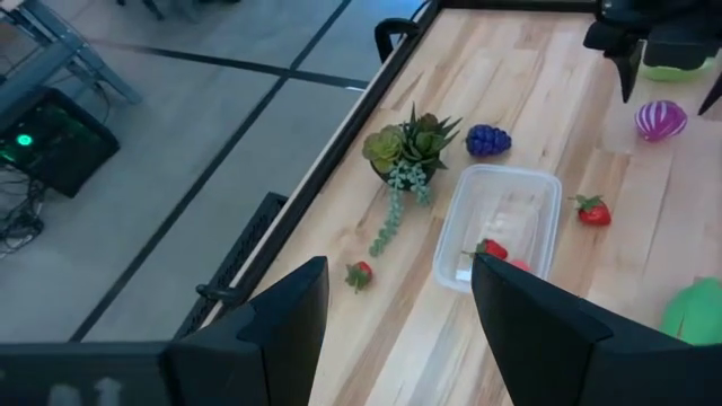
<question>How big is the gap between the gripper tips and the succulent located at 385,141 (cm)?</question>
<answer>41.8 cm</answer>
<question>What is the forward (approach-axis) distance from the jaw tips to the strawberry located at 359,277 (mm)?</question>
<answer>321 mm</answer>
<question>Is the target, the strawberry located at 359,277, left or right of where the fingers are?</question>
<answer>left</answer>
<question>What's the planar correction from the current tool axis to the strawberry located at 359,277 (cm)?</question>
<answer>left by 1.8 cm and down by 19.5 cm</answer>
